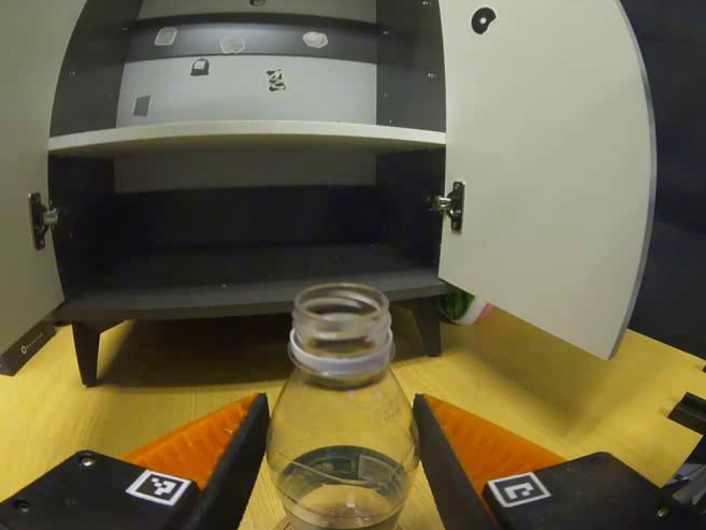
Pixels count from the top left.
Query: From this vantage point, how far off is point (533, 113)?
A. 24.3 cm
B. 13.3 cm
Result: A
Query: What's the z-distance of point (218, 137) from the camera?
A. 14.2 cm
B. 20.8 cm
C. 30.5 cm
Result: C
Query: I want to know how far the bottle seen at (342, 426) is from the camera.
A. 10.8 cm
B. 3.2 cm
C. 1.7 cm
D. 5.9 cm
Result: A
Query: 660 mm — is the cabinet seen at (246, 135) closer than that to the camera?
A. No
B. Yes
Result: B
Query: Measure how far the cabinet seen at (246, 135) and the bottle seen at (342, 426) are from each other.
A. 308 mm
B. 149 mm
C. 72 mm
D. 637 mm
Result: A
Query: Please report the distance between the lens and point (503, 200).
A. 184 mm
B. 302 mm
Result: B
